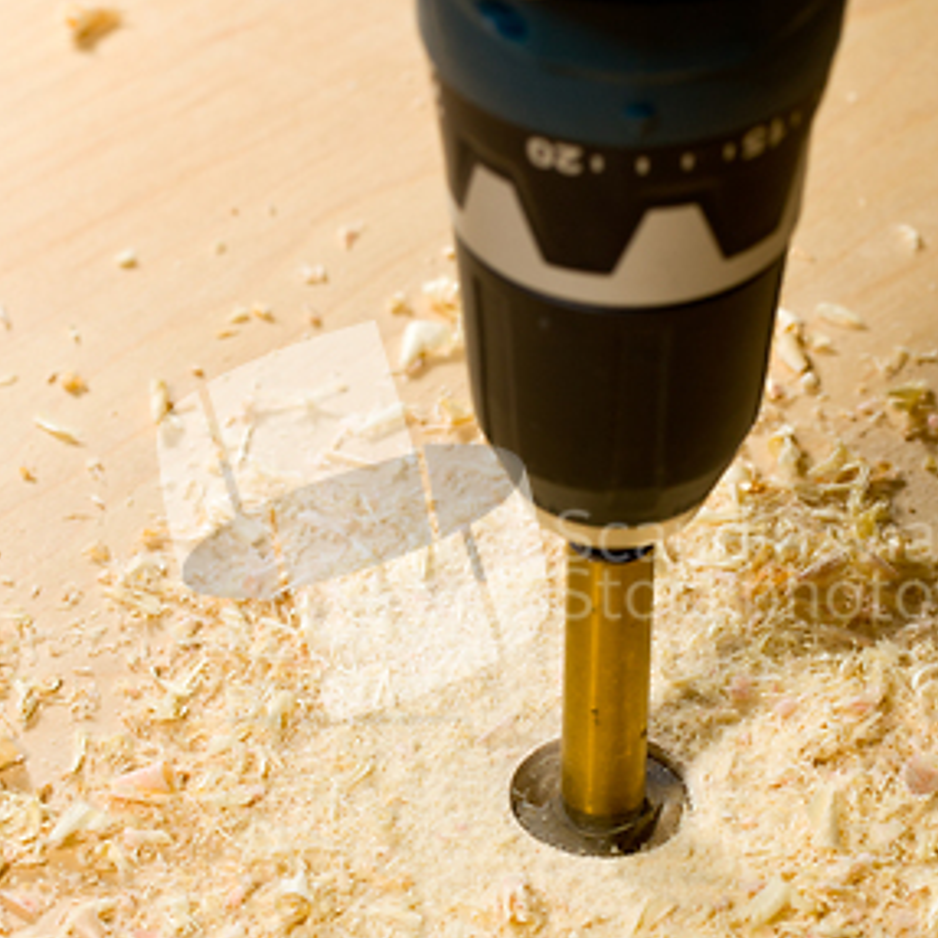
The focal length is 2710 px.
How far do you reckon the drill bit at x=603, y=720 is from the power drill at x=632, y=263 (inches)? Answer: about 4.8 inches
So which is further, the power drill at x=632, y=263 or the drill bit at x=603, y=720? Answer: the drill bit
